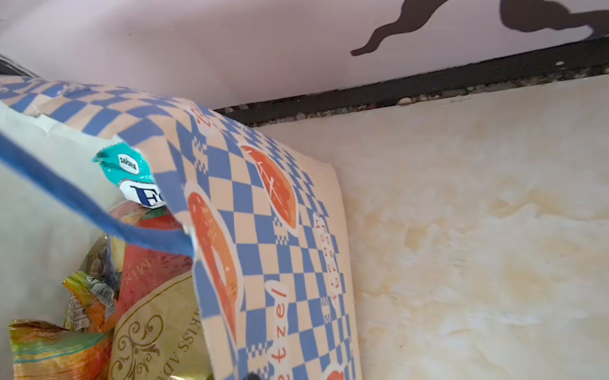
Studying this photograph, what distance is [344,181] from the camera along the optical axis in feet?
1.114

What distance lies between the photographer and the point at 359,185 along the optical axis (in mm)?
332

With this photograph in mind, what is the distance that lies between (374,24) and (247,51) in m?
0.133

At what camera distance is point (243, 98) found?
0.448 metres

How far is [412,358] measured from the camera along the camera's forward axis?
0.873ft

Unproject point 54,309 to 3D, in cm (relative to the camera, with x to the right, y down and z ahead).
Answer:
(-20.4, 9.1, 24.0)

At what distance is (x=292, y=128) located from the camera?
0.391 m

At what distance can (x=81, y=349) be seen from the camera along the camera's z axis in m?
0.186

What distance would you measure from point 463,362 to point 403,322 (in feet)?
0.142

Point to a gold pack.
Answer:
(148, 358)

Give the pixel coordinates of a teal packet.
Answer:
[121,166]

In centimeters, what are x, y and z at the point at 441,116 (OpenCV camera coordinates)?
(11.3, -5.8, 32.2)

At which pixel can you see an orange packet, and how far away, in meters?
[55, 374], 0.171 meters

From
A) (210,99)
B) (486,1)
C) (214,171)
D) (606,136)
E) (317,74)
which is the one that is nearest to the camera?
(214,171)

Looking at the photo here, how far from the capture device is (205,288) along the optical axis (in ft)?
0.255

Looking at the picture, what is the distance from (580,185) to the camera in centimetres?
26.5

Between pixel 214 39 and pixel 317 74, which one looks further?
pixel 317 74

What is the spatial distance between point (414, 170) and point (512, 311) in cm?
11.9

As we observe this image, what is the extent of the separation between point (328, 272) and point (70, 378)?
0.544 feet

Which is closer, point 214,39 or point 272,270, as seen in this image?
point 272,270
